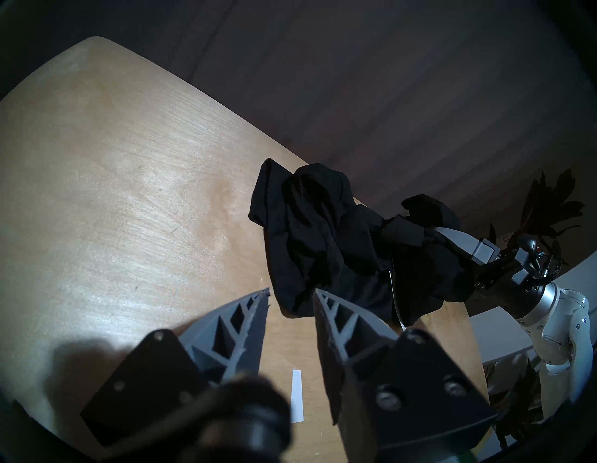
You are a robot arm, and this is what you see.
Report the point-to-point distance between the shirt at (310, 233) and the surface at (500, 169). About 137.5 centimeters.
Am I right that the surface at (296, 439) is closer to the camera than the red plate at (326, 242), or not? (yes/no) There isn't a red plate in this view.
